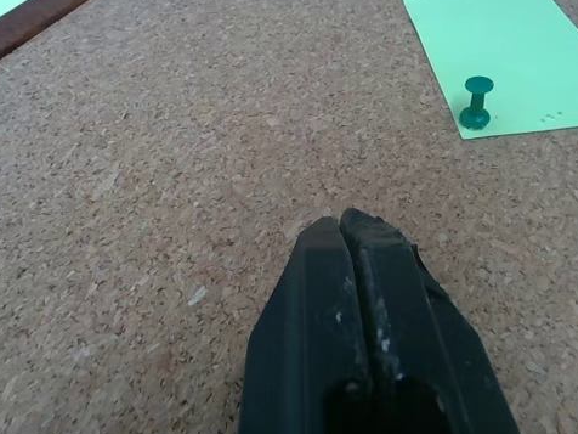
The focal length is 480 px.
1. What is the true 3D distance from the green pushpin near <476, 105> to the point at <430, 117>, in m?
0.013 meters
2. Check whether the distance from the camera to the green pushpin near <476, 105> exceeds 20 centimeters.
No
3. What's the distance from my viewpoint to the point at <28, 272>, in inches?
4.3 inches
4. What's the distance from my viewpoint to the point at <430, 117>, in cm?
12.9 centimeters
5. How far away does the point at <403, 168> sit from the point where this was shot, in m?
0.119 meters
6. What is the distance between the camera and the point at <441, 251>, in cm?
10.4 centimeters
